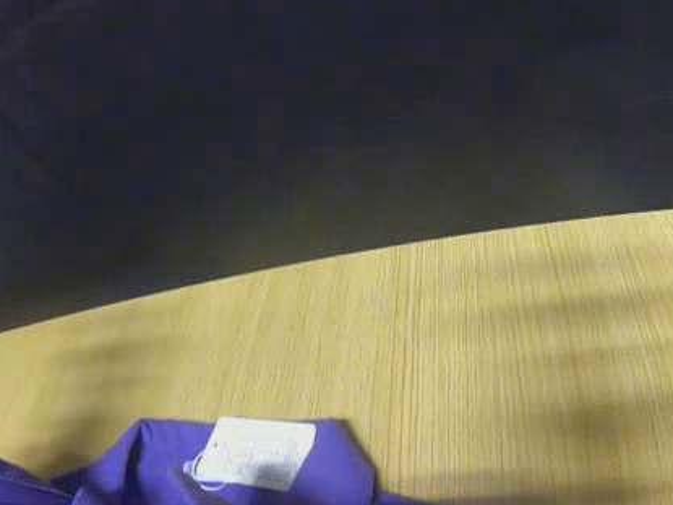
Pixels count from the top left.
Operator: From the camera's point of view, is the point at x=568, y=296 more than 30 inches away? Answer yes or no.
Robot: No
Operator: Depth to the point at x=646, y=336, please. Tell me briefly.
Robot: Somewhere near 10.9 inches.
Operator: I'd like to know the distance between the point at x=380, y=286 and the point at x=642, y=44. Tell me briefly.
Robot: roughly 10.5 inches
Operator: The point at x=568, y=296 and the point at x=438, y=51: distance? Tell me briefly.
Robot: About 7.8 inches, straight-line.
